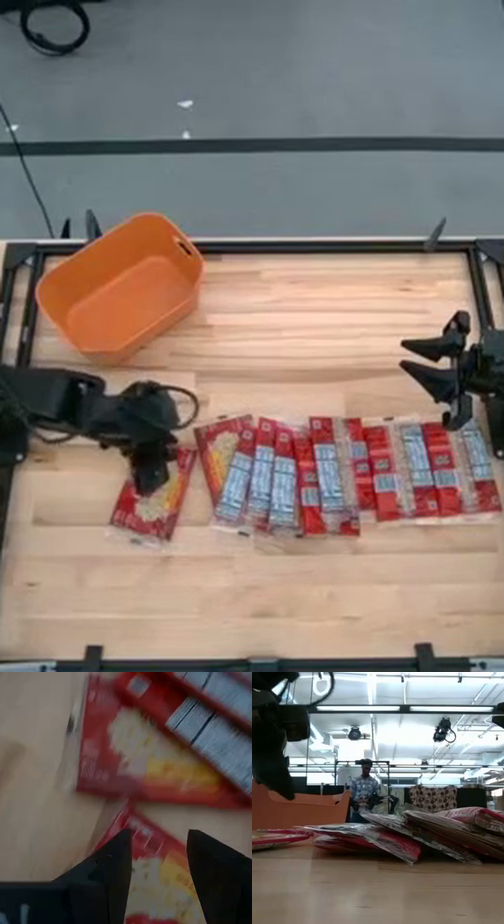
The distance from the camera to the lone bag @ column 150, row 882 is 16.0cm.
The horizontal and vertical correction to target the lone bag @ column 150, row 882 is 0.4cm left and 5.4cm down.
